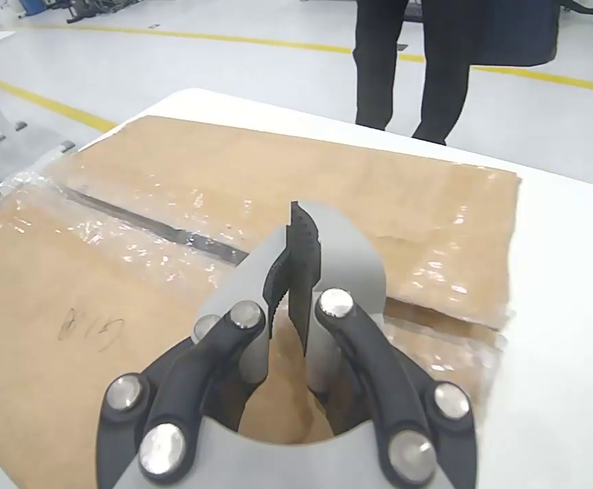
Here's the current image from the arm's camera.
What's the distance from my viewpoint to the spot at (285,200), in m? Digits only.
0.19

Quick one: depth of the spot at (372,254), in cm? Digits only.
10

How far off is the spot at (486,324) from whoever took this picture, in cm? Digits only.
13

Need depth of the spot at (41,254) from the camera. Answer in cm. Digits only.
19

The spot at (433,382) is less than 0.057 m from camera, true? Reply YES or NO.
NO.

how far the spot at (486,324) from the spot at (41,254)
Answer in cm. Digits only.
23

